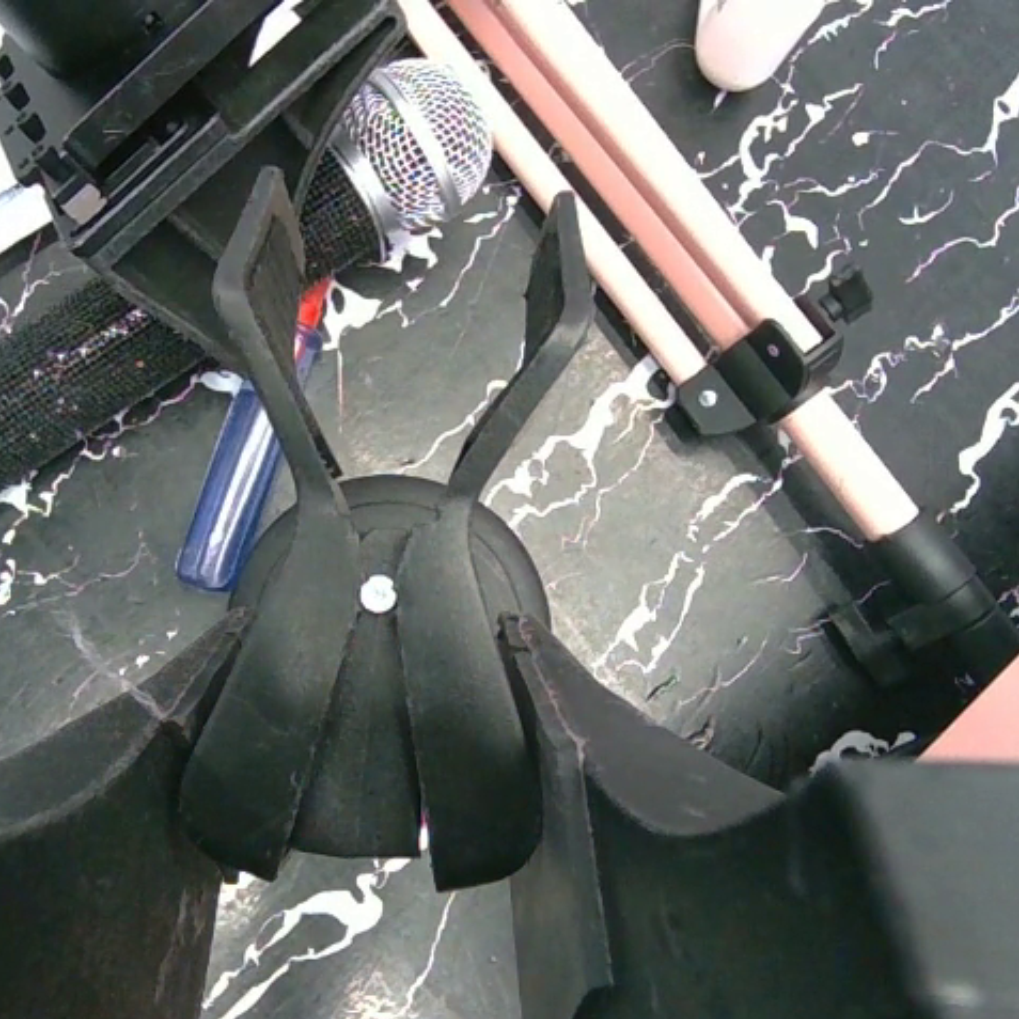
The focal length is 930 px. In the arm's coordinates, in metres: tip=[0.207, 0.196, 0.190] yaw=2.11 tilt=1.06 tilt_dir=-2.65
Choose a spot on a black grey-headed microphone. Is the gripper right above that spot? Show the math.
Black grey-headed microphone: at (1, 415)
Where the gripper would land: (378, 631)
Offset right in the picture: about -0.116 m
Offset up in the picture: about 0.079 m
Picture right, in the arm's axes = (cos(yaw), sin(yaw)) = (cos(2.11), sin(2.11)) = (-0.513, 0.858)
Picture up, in the arm's axes = (-sin(yaw), cos(yaw)) = (-0.858, -0.513)
Move = offset right * picture right + offset up * picture up = -0.116 * (-0.513, 0.858) + 0.079 * (-0.858, -0.513) = (-0.008, -0.140) m
Target = tip + move = (0.207, 0.196) + (-0.008, -0.140) = (0.199, 0.056) m
Length of the move = sqrt((-0.008)^2 + (-0.140)^2) = 0.140 m
Lined up (within 0.02 m)? 0.140 >= 0.02, so no
